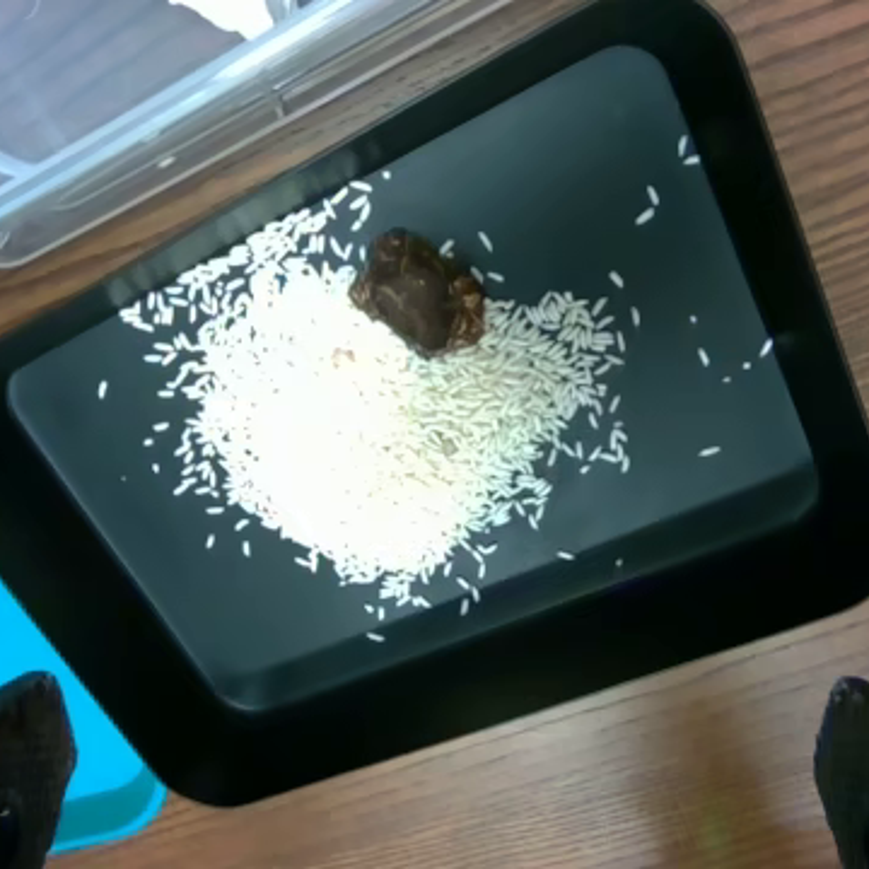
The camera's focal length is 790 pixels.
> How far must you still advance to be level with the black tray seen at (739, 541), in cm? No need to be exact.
16 cm.
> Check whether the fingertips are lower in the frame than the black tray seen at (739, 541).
Yes.
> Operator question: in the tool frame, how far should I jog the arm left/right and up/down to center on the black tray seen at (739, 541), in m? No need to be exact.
Right: 0.10 m / down: 0.08 m.
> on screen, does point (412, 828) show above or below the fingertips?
Below.
